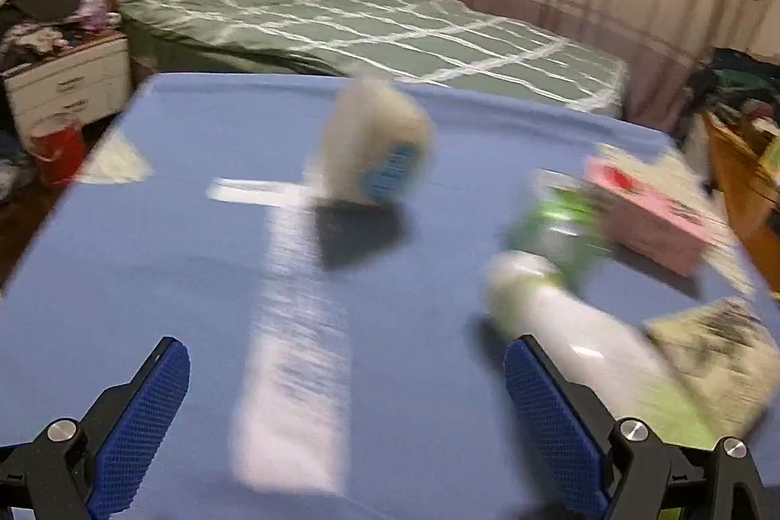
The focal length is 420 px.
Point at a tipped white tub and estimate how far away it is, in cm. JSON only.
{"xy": [373, 152], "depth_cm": 22.5}
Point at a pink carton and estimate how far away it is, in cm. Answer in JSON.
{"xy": [652, 220], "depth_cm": 24.4}
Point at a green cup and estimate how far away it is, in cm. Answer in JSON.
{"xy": [556, 220], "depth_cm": 20.6}
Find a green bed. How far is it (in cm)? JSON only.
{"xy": [366, 23], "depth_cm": 145.6}
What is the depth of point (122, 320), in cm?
18.8
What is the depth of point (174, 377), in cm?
9.9
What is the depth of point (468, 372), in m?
0.184
